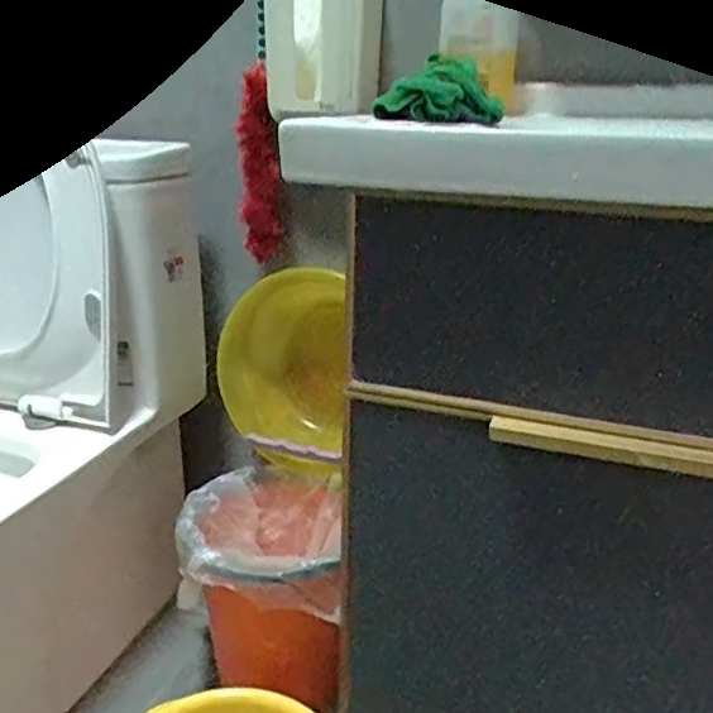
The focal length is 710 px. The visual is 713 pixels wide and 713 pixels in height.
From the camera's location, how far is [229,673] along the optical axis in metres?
0.952

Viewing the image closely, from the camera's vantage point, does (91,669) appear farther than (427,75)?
Yes

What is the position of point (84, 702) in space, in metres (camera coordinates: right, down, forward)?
(-0.378, 0.480, 0.982)

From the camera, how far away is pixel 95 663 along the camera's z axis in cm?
99.1

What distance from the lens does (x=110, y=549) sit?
1.041 meters

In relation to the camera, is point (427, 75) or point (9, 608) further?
point (9, 608)

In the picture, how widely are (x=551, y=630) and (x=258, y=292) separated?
0.603 m

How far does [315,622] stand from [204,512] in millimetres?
219

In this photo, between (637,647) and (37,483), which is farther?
(37,483)

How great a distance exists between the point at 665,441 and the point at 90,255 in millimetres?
684

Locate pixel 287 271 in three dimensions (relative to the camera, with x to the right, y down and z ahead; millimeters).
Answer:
(-96, -119, 985)

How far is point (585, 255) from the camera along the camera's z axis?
18.21 inches

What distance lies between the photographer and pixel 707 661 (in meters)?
0.556

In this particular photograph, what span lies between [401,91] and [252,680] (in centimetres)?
74.3

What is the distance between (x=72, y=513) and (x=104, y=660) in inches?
8.40

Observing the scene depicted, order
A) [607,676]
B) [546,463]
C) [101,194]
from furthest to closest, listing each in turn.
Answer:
[101,194], [607,676], [546,463]

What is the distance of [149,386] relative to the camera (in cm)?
98.7

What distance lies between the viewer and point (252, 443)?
3.300 ft

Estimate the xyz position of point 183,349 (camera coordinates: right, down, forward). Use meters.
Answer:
(-0.255, -0.010, 1.046)

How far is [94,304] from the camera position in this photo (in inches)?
34.62

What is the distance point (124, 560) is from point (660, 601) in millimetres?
778

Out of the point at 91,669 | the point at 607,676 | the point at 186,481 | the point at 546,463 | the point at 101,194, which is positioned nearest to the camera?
the point at 546,463

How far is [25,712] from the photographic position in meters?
0.902
